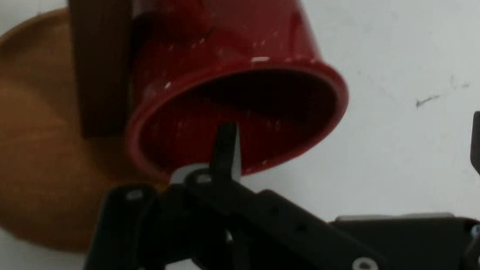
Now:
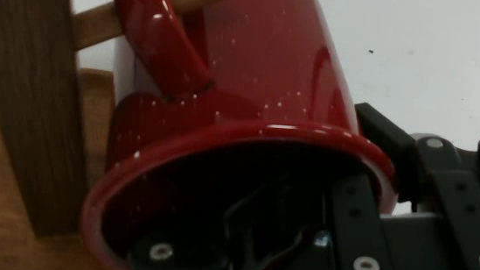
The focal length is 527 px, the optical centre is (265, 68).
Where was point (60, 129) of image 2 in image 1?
[116, 43]
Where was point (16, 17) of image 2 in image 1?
out of view
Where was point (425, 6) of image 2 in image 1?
out of view
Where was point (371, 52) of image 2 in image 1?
out of view
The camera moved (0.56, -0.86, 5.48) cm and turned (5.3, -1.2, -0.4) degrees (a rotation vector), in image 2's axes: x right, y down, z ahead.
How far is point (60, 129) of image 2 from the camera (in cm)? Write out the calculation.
Match in image 1: (116, 43)
Lens distortion: small
Without the rotation = (116, 43) rotated by (-5.3, 1.2, 0.4) degrees = (128, 91)
Disparity in x = 128 − 60 = 68 px
Pixels from centre = 128 − 265 = -137 px
Depth = (focal length × move right − pixels from centre × move ahead) ÷ disparity = (527 × 0.56 − (-137) × 5.48) ÷ 68 = (295.12 − (-750.76)) ÷ 68 = 1045.88 ÷ 68 = 15.4 cm
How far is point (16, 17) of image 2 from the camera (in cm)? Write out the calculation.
Match in image 1: out of view, so can't triangulate
Depth ≈ 11.7 cm
